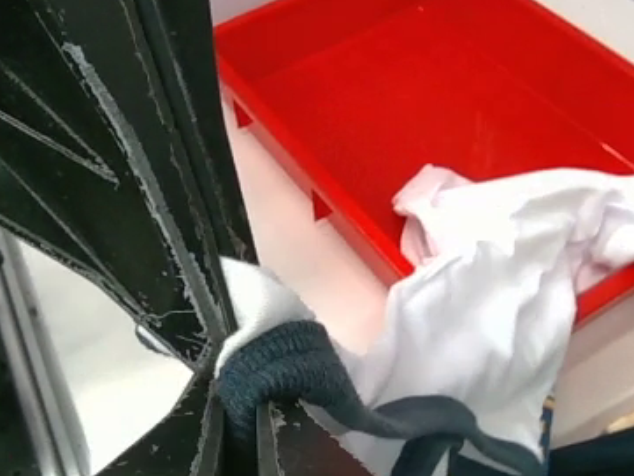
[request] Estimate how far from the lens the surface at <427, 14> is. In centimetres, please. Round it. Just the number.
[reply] 79
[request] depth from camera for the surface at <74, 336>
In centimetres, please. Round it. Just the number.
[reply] 56
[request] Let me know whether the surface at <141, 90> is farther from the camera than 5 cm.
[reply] Yes.
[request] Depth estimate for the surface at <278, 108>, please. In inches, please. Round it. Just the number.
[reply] 28
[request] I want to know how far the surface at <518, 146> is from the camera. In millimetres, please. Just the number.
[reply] 662
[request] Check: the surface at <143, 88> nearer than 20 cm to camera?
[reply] Yes.
